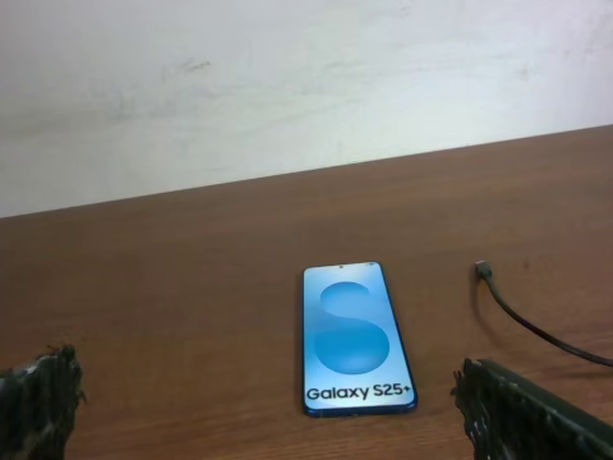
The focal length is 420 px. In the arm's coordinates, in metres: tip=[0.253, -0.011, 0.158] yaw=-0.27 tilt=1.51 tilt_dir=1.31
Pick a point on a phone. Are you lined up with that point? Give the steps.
Phone: at (359, 382)
Going straight down, the gripper lands: below the picture
Error right in the picture ≈ 0.034 m
Error up in the picture ≈ 0.131 m
Picture right, in the arm's axes = (cos(yaw), sin(yaw)) = (cos(-0.27), sin(-0.27)) = (0.964, -0.267)
Picture up, in the arm's axes = (-sin(yaw), cos(yaw)) = (0.267, 0.964)
Move = error right × picture right + error up × picture up = 0.034 × (0.964, -0.267) + 0.131 × (0.267, 0.964) = (0.068, 0.117) m
Goal = tip + move = (0.253, -0.011) + (0.068, 0.117) = (0.321, 0.106) m
Length of the move = √(0.068² + 0.117²) = 0.135 m
Lined up (within 0.02 m)? 0.135 ≥ 0.02, so no
